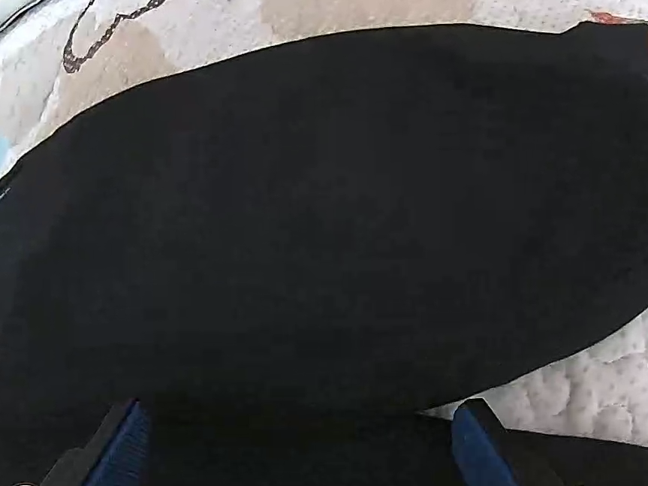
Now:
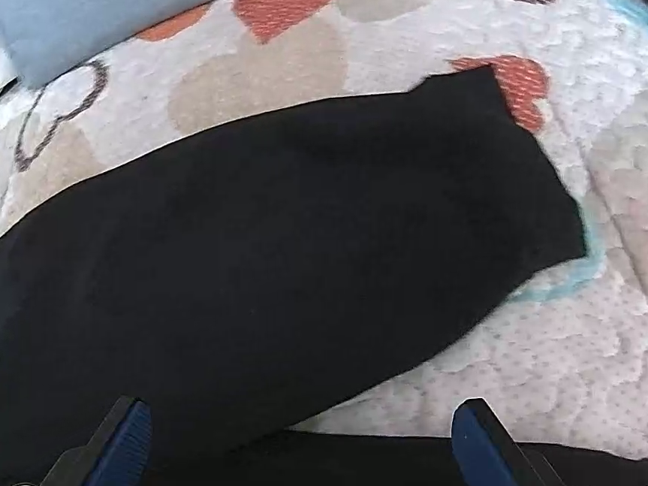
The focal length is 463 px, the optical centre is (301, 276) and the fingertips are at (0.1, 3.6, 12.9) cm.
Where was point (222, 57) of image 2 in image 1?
out of view
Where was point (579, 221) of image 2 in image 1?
out of view
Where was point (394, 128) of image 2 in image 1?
[547, 70]
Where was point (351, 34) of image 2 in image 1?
out of view
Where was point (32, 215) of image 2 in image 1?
[80, 119]
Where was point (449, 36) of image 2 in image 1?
out of view
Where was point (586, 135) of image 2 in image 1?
out of view
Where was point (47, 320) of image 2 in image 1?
[90, 250]
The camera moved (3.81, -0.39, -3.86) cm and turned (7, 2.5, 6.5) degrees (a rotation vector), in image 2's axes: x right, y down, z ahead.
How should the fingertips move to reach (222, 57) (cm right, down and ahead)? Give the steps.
Same point in image 1: out of view, so can't triangulate
Depth by eye: about 28.3 cm
Right of the camera: about -5.3 cm
Down from the camera: about -14.7 cm
From the fingertips = (right, down, depth) - fingertips = (-5.3, -14.7, 28.3) - (0.1, 3.6, 12.9) = (-5.4, -18.3, 15.4) cm
Between the fingers? no
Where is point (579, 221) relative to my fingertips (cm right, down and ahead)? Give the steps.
Same point in image 1: out of view, so can't triangulate
Depth by eye: about 16.3 cm
Right of the camera: about 11.3 cm
Down from the camera: about -2.3 cm
From the fingertips = (right, down, depth) - fingertips = (11.3, -2.3, 16.3) - (0.1, 3.6, 12.9) = (11.2, -5.9, 3.4) cm
Between the fingers? no
